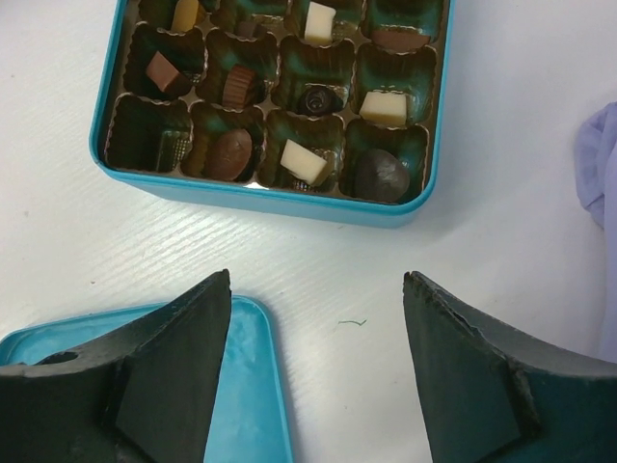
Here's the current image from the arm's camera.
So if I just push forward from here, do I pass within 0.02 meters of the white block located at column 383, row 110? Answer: no
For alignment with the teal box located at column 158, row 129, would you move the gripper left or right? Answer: left
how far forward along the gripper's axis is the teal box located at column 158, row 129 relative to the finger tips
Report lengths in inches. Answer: 5.2 inches
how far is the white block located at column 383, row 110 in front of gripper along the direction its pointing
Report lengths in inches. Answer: 4.8 inches
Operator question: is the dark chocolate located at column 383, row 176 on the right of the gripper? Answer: yes
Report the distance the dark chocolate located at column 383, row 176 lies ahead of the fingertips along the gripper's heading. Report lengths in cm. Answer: 9.4 centimeters
